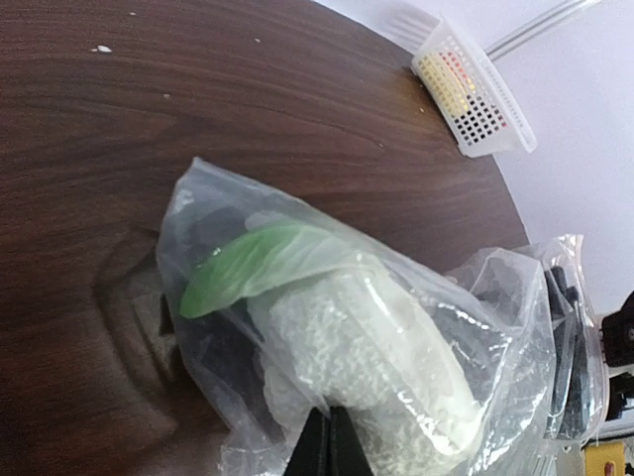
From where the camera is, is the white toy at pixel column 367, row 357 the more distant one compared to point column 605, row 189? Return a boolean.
False
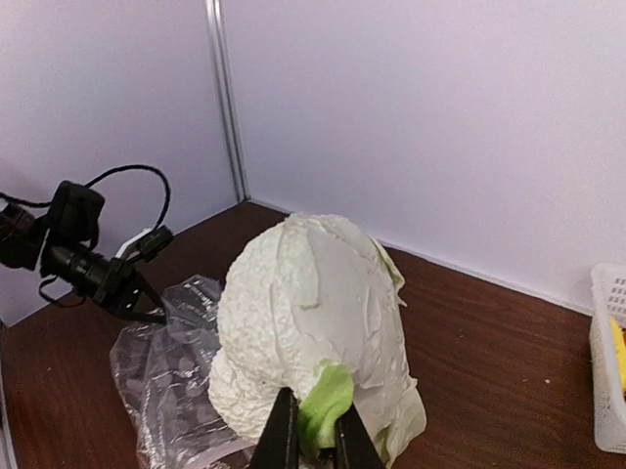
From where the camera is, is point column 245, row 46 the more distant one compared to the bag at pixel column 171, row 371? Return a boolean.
True
